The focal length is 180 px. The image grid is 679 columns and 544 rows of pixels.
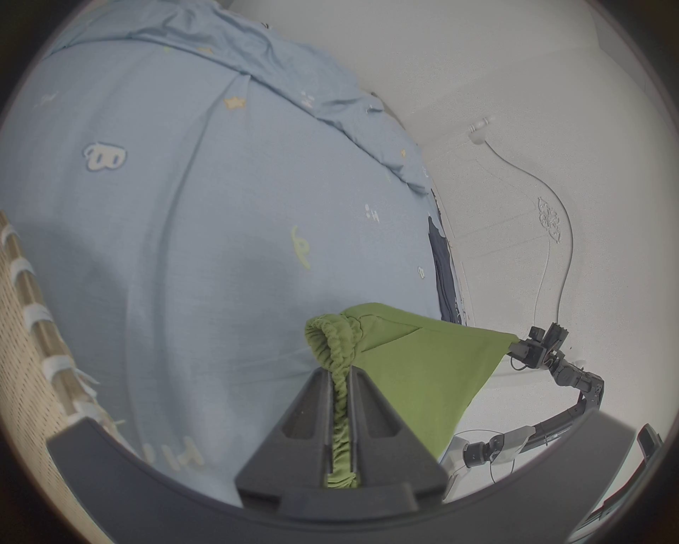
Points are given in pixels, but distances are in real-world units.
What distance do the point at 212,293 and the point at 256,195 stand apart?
0.12 meters

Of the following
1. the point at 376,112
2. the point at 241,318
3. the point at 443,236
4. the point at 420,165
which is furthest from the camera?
the point at 443,236

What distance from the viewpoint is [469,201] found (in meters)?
0.84

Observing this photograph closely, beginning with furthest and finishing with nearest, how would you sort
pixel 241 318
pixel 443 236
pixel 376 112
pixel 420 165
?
pixel 443 236 > pixel 420 165 > pixel 376 112 > pixel 241 318

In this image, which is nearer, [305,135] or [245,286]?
[245,286]

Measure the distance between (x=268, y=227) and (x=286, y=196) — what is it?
0.06 metres

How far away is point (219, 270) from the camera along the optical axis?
0.459 ft

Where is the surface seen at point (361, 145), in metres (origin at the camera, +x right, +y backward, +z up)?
(0.060, -0.426, 0.336)

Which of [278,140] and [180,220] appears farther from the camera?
[278,140]

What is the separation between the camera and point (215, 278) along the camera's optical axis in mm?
136

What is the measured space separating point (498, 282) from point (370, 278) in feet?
2.74

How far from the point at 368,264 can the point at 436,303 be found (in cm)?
34.7

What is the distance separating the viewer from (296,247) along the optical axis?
20.6 centimetres

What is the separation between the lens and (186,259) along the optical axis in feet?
0.40

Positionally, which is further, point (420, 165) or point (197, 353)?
point (420, 165)

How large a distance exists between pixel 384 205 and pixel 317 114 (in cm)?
25.6

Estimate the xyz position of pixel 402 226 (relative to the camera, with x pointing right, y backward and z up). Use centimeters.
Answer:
(16.8, -46.4, 12.3)

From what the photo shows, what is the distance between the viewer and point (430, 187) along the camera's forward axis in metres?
0.72

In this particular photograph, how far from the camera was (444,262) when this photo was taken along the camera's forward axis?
0.64m

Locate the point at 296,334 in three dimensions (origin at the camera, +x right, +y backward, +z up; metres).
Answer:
(-0.043, -0.177, -0.062)

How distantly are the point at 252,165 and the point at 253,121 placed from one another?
9.2 cm

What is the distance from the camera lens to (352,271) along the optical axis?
10.48 inches

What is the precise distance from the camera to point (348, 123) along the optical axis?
36.7cm
